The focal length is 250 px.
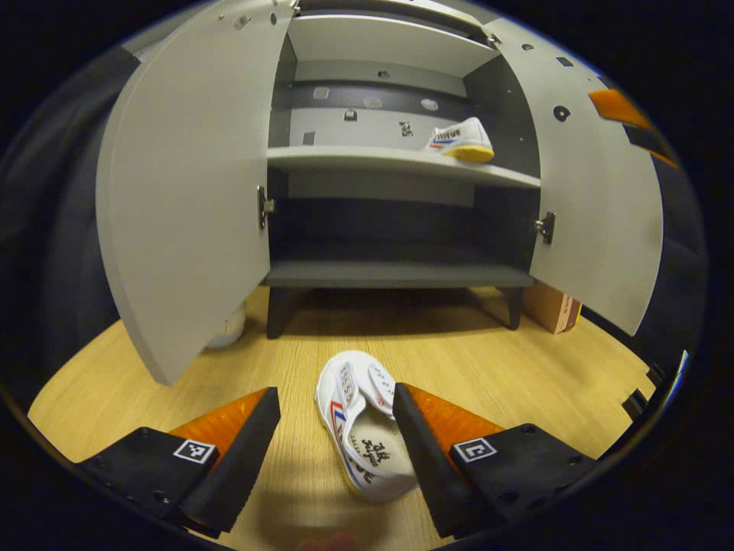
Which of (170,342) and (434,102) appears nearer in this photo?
(170,342)

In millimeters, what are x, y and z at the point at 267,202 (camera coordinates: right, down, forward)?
(-128, -110, 290)

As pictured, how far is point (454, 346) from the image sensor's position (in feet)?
1.224

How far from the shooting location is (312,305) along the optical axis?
0.483 metres

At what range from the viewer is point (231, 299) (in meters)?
0.206

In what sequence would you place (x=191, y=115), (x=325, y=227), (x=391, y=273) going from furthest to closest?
(x=325, y=227) → (x=391, y=273) → (x=191, y=115)

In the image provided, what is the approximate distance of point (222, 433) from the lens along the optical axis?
7.3 cm

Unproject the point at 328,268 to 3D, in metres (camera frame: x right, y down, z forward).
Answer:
(-0.056, -0.011, 0.352)

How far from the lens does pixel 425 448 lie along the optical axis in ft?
0.249

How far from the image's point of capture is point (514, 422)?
0.210 m

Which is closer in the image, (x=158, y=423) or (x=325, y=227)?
(x=158, y=423)

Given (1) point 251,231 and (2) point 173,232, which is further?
(1) point 251,231

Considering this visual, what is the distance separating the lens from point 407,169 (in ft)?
1.272

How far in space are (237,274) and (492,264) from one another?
0.424 m

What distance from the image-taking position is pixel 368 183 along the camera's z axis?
1.751 feet

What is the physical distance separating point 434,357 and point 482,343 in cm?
10.8

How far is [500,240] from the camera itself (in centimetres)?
47.8

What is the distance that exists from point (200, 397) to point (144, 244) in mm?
240

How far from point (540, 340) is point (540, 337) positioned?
0.037 ft

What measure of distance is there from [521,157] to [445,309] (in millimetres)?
397

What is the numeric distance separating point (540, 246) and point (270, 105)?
49.1cm

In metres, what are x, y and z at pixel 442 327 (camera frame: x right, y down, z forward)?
(0.141, 0.108, 0.429)

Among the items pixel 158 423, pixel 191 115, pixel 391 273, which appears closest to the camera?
pixel 191 115
